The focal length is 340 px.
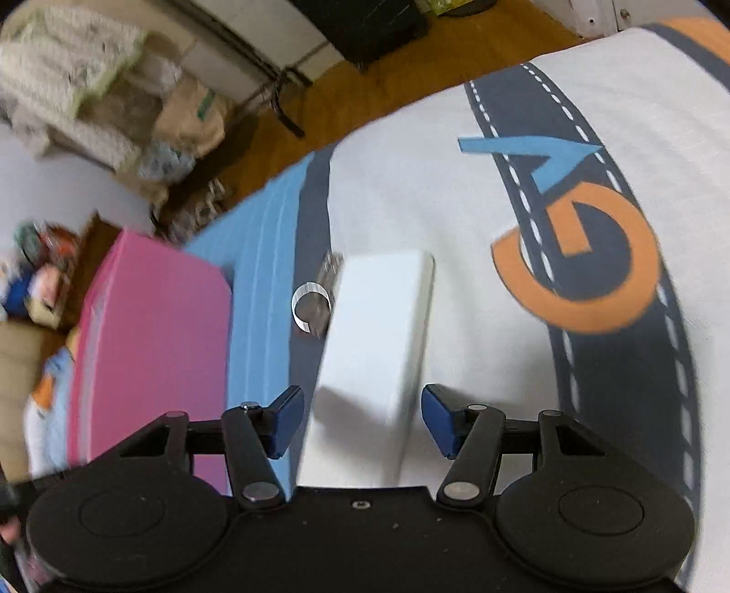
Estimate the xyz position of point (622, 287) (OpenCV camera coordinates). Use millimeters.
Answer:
(105, -14, 108)

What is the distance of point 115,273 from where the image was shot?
191 millimetres

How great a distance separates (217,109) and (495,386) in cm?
153.3

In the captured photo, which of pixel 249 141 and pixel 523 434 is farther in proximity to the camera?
pixel 249 141

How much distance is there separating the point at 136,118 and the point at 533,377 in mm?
1911

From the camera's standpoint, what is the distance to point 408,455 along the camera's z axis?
5.67 inches

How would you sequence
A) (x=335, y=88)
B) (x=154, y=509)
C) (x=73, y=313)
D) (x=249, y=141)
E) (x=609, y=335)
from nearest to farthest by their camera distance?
(x=154, y=509)
(x=609, y=335)
(x=73, y=313)
(x=335, y=88)
(x=249, y=141)

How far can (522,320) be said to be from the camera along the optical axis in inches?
5.18

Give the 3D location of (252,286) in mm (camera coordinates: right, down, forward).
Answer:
(-83, -26, 252)

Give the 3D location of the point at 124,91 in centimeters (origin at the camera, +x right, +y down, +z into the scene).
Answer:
(-109.9, -106.7, 103.0)

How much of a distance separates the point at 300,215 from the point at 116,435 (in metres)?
0.199

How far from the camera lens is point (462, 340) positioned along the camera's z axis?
0.145 meters

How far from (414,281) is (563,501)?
12.1 cm

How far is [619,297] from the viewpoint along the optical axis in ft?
0.355

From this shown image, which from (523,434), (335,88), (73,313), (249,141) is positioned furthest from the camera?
(249,141)

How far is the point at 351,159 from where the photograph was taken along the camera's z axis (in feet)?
0.764

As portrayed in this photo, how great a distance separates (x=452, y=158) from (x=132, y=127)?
6.087ft

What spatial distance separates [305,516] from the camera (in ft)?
0.171

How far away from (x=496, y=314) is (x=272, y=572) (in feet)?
0.420

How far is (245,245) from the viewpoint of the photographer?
0.280m

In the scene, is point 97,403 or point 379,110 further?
point 379,110

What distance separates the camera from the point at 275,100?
102.7cm

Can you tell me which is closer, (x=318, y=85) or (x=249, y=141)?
(x=318, y=85)
